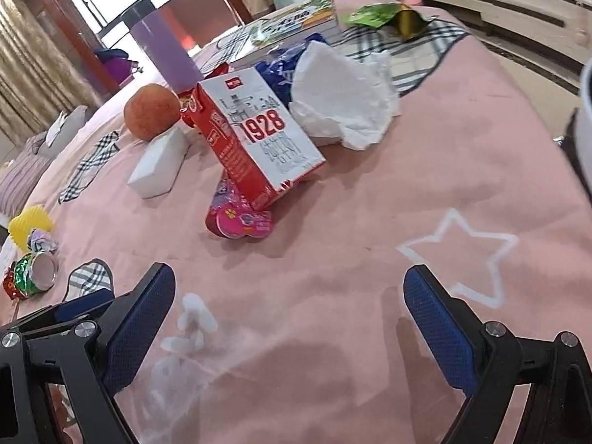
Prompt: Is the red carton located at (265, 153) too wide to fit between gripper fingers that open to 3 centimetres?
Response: Yes.

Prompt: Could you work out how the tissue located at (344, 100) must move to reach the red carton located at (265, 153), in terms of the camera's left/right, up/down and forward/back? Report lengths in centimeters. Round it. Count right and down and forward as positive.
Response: -5, 4, -2

